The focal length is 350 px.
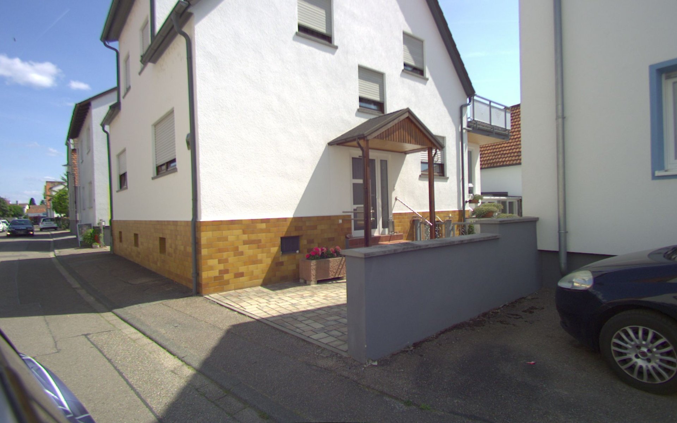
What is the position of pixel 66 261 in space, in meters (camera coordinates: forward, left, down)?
(12.28, 9.31, 1.74)

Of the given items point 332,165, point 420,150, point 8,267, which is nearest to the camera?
point 332,165

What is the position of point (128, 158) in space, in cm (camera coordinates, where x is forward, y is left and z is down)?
(1124, 654, -160)

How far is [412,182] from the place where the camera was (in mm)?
9986

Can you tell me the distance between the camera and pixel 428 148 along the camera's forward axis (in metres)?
9.10

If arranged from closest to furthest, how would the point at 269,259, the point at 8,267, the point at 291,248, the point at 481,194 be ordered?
the point at 269,259
the point at 291,248
the point at 8,267
the point at 481,194

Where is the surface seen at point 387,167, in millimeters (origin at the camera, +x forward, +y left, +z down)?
(9466, -1467, -1110)

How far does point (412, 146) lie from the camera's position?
987cm

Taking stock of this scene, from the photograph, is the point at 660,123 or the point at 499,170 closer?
the point at 660,123

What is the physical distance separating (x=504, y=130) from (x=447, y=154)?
13.7ft

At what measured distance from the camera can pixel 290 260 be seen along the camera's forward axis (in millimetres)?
7369

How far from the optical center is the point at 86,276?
8.82 meters

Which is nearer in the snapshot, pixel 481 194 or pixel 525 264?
pixel 525 264

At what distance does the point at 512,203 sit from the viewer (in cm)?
2117

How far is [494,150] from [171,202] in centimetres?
2066

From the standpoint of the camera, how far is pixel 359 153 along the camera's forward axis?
28.9 feet

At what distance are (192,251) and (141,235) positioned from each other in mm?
4276

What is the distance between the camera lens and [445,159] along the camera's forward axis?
36.5 feet

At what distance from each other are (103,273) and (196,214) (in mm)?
4740

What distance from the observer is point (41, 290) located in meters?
7.48

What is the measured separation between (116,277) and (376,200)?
658cm

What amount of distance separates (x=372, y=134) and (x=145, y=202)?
6553 millimetres

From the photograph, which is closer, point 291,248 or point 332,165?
point 291,248
